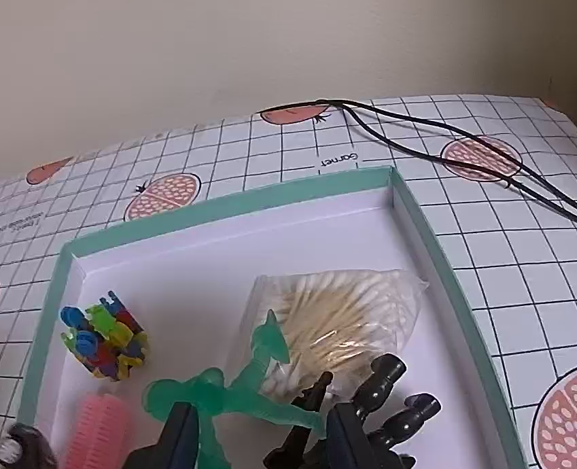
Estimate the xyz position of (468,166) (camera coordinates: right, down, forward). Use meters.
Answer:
(0.133, -0.054, 0.289)

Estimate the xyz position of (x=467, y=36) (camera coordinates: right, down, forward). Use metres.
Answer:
(0.190, -0.217, 0.382)

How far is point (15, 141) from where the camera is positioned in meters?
0.464

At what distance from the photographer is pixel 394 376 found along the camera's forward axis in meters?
0.154

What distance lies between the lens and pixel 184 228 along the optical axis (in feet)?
0.888

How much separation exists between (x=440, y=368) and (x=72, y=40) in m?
0.471

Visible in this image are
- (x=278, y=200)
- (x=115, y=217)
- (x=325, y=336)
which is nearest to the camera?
(x=325, y=336)

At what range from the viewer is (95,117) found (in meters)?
0.450

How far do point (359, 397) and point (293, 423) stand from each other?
3.4 centimetres

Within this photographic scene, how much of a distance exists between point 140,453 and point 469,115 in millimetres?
371

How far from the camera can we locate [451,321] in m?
0.190

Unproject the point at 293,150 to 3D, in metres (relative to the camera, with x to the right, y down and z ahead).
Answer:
(0.005, -0.071, 0.347)

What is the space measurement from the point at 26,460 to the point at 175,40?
40.8cm

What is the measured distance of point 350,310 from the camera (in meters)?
0.180

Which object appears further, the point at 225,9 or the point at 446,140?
the point at 225,9

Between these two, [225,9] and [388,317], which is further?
[225,9]

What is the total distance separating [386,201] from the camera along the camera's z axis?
10.66 inches

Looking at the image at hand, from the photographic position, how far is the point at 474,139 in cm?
31.3

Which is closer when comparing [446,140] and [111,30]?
[446,140]

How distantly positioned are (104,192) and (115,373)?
0.217 meters

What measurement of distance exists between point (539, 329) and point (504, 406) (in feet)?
0.240

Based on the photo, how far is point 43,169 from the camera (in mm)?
439

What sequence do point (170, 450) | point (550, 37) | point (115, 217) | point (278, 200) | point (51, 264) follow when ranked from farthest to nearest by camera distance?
point (550, 37), point (115, 217), point (51, 264), point (278, 200), point (170, 450)
